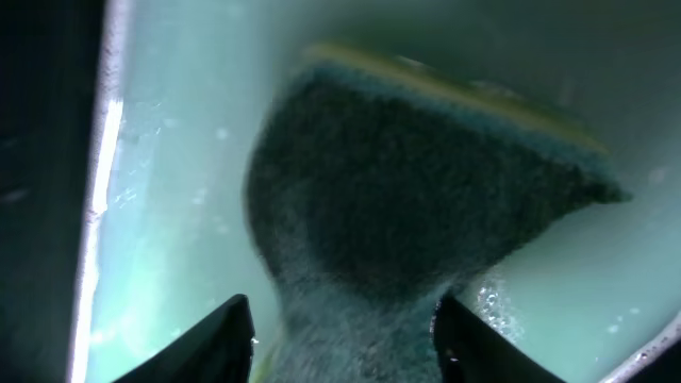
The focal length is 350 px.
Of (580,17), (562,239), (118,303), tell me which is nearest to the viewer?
(580,17)

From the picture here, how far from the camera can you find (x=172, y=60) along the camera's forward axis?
0.083 meters

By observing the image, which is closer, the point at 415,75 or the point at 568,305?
the point at 415,75

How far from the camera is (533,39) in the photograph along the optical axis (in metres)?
0.073

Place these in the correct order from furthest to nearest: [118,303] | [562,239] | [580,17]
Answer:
[118,303]
[562,239]
[580,17]

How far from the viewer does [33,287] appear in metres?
0.116

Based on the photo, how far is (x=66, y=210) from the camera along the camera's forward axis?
0.341 feet

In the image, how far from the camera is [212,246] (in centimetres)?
10.5

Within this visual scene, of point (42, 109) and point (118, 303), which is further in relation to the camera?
point (118, 303)

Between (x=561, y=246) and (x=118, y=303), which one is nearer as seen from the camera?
(x=561, y=246)

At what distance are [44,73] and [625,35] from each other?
0.135m

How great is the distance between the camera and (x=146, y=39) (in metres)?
0.082

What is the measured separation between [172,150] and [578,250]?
0.112m

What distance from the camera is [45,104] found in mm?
90

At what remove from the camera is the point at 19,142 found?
3.76 inches

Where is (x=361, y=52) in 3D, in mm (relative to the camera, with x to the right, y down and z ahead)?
(4, -31, 78)

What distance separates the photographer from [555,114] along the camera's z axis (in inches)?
3.07

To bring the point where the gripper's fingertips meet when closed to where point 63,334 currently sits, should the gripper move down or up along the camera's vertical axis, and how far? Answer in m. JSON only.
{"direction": "down", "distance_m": 0.020}

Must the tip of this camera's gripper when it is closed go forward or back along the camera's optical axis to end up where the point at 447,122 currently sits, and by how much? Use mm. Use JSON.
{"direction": "back", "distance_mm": 23}

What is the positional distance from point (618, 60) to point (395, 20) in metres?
0.048

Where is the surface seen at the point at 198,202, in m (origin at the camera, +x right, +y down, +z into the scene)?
(-0.042, 0.003, 0.099)

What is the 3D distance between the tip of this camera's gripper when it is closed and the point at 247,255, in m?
0.033

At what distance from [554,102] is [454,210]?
0.108 ft

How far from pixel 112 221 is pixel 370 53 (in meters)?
0.090

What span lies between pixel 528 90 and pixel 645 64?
2.3 centimetres

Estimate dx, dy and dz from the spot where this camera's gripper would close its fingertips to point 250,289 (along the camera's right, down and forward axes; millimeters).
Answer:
(-29, -2, 16)

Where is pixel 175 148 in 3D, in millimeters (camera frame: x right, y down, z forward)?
(-45, -12, 93)
